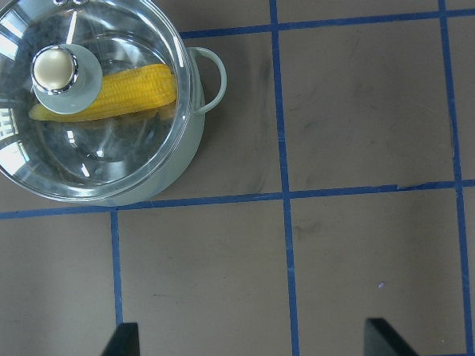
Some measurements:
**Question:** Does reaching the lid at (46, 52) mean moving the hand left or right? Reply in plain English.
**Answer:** Left, no doubt.

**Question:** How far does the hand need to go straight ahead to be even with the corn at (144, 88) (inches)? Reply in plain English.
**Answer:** 11.1 inches ahead.

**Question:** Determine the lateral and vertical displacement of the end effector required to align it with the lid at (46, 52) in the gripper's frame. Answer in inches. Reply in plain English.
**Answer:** Go 6.6 inches to the left and 6.6 inches up.

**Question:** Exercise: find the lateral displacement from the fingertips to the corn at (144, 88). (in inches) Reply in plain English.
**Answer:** Maybe 4.0 inches to the left.

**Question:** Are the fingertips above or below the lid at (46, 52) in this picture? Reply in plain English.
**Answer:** The fingertips appear below the lid at (46, 52) in the picture.

